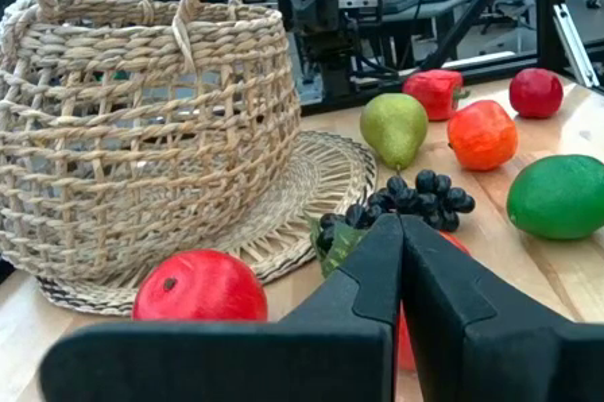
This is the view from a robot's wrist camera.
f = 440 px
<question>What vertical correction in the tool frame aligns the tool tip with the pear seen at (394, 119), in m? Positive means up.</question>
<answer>-0.067</answer>
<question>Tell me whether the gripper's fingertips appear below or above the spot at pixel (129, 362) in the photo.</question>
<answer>above</answer>
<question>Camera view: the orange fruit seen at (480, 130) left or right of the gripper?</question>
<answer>right</answer>
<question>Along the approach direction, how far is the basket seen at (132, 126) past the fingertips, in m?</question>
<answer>0.221</answer>
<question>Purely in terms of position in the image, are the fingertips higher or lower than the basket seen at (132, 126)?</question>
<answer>lower</answer>
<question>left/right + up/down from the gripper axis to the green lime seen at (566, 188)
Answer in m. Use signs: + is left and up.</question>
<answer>[-0.141, -0.068]</answer>
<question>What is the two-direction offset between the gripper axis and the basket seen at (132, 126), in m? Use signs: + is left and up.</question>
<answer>[+0.180, -0.030]</answer>
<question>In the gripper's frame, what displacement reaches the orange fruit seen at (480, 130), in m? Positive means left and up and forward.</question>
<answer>[-0.111, -0.061, +0.321]</answer>
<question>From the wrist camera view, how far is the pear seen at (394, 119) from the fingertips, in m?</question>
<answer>0.394</answer>
